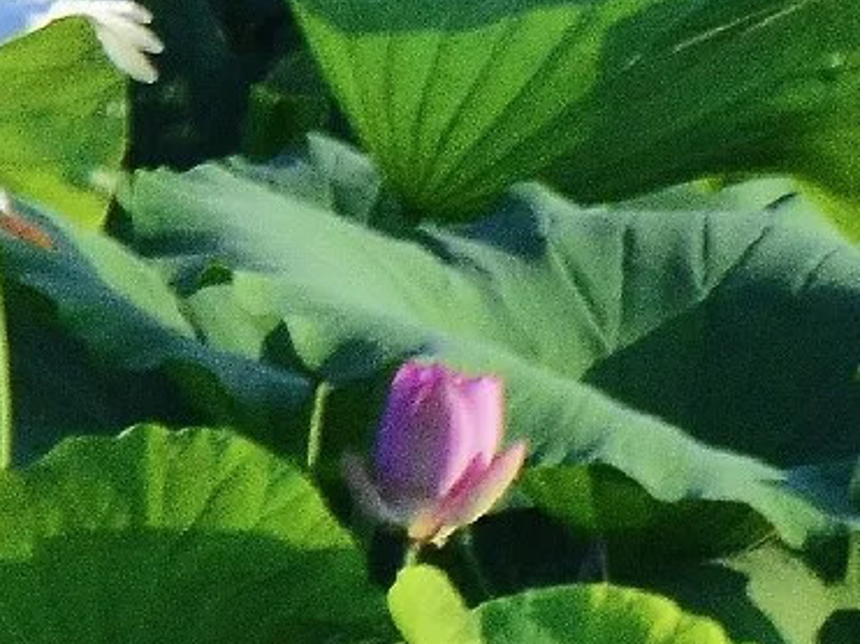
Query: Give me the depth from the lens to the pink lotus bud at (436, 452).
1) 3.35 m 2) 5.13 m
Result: 1) 3.35 m
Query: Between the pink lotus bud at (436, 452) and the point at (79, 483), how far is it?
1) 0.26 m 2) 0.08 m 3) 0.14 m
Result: 1) 0.26 m
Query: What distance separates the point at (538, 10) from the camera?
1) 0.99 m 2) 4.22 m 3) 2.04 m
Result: 2) 4.22 m
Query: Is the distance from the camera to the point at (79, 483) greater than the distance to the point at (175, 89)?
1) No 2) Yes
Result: 1) No
